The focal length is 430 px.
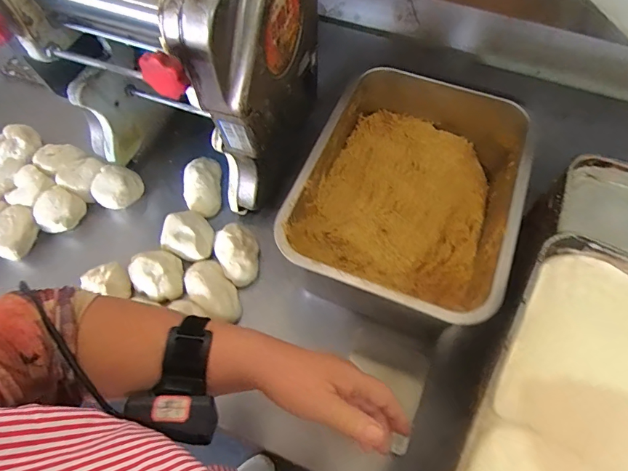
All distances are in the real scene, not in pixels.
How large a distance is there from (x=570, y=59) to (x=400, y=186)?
491 mm

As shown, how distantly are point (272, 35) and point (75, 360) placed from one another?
1.171ft

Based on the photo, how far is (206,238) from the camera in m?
0.65

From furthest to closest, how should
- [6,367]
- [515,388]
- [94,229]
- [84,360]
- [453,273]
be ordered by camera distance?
[94,229], [453,273], [515,388], [84,360], [6,367]

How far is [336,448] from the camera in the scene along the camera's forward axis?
0.74 meters

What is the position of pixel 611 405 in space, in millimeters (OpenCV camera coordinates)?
(261, 150, 376)

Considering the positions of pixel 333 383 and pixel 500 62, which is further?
pixel 500 62

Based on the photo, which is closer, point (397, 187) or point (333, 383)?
point (333, 383)

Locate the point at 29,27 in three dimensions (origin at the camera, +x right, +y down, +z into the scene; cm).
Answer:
(-29.6, -21.6, 44.4)

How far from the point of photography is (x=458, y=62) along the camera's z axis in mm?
930

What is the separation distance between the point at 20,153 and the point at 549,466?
0.81 metres

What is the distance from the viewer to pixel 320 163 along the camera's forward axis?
0.55 meters

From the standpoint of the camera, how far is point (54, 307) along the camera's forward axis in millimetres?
350

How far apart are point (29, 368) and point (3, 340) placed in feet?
0.09

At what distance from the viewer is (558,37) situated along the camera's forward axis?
0.79 metres

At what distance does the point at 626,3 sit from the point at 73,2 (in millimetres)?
541

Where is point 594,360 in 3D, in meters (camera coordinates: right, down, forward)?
(0.260, 0.115, 0.396)

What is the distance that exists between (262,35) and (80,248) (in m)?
0.46

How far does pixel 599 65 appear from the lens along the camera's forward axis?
2.677ft

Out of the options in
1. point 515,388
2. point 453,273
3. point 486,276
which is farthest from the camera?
point 453,273

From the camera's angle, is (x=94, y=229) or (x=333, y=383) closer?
(x=333, y=383)

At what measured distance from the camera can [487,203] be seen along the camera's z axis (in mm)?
629

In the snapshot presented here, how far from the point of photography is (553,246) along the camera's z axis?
1.468 ft
